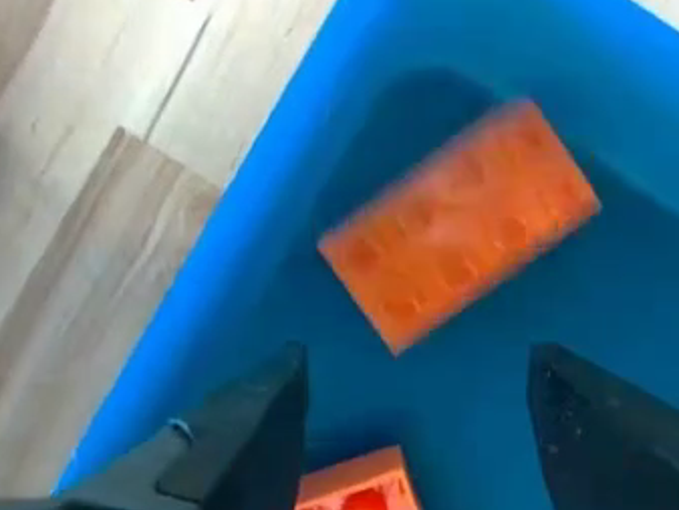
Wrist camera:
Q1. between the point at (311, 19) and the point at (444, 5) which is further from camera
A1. The point at (311, 19).

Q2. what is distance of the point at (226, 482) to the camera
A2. 6.3 cm.

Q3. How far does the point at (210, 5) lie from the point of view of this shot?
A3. 18.3 cm.

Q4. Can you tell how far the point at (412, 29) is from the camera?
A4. 16.5 cm.

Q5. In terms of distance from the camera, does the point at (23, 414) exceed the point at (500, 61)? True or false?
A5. True.

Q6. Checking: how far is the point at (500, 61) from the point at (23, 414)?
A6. 16.7 cm.

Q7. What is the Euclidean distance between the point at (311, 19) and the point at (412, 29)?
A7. 3.2 cm.

